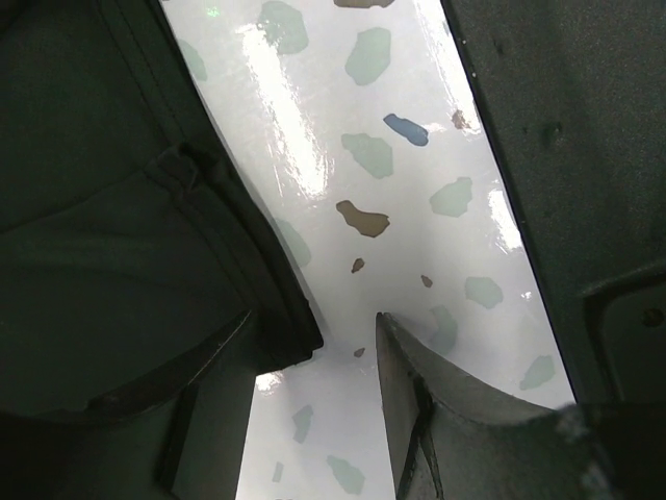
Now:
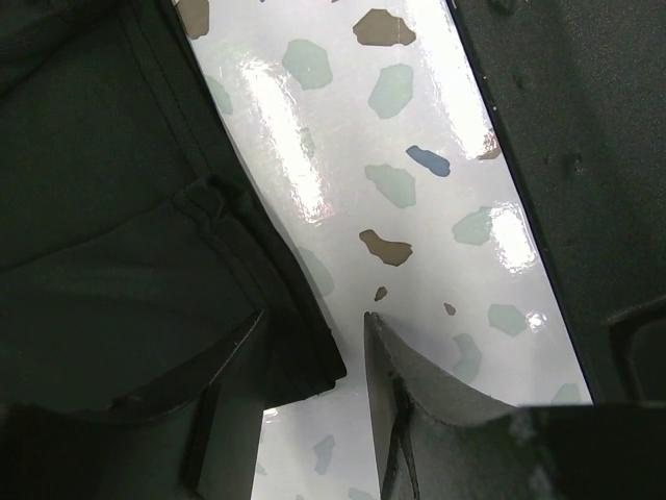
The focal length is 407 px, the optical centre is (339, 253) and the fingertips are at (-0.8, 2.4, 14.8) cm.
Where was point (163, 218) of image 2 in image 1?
[137, 187]
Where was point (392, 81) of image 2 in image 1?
[370, 46]
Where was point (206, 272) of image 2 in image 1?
[183, 242]
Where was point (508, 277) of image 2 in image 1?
[485, 249]
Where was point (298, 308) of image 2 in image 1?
[275, 280]
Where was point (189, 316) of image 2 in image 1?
[168, 287]
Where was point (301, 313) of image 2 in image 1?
[278, 285]
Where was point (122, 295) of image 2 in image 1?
[99, 265]
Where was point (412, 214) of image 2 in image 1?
[389, 184]
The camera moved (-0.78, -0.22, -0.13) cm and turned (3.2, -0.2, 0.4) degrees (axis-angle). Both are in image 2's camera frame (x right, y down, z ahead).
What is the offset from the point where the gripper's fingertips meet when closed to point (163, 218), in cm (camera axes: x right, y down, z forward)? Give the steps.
Match in image 1: (137, 187)
Lens distortion: small
With the camera's turn undone = (137, 187) rotated by (-3.2, 0.2, -0.4) degrees = (140, 212)
Shift in x = 140 − 163 = -23 px
Pixels from centre = 140 − 339 = -199 px
Depth = (focal length × move right − pixels from centre × move ahead) ÷ shift = (407 × (-0.78) − (-199) × (-0.13)) ÷ (-23) = (-317.46 − 25.87) ÷ (-23) = -343.33 ÷ (-23) = 14.9 cm
Right of the camera = (x − centre x) × depth ÷ focal length = (163 − 339) × 14.9 ÷ 407 = -6.4 cm
Down from the camera = (y − centre y) × depth ÷ focal length = (218 − 253) × 14.9 ÷ 407 = -1.3 cm
From the fingertips = (right, down, depth) − fingertips = (-6.4, -1.3, 14.9) − (-0.8, 2.4, 14.8) = (-5.6, -3.7, 0.1) cm
Between the fingers? no
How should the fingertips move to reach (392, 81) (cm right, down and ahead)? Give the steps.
Match in image 1: (370, 46)
Lens distortion: small
With the camera's turn undone = (370, 46) rotated by (-3.2, 0.2, -0.4) degrees = (369, 74)
Shift in x = 369 − 392 = -23 px
Pixels from centre = 369 − 339 = 30 px
Depth = (focal length × move right − pixels from centre × move ahead) ÷ shift = (407 × (-0.78) − 30 × (-0.13)) ÷ (-23) = (-317.46 − (-3.9)) ÷ (-23) = -313.56 ÷ (-23) = 13.6 cm
Right of the camera = (x − centre x) × depth ÷ focal length = (392 − 339) × 13.6 ÷ 407 = 1.8 cm
Down from the camera = (y − centre y) × depth ÷ focal length = (81 − 253) × 13.6 ÷ 407 = -5.7 cm
From the fingertips = (right, down, depth) − fingertips = (1.8, -5.7, 13.6) − (-0.8, 2.4, 14.8) = (2.6, -8.1, -1.2) cm
Between the fingers? no
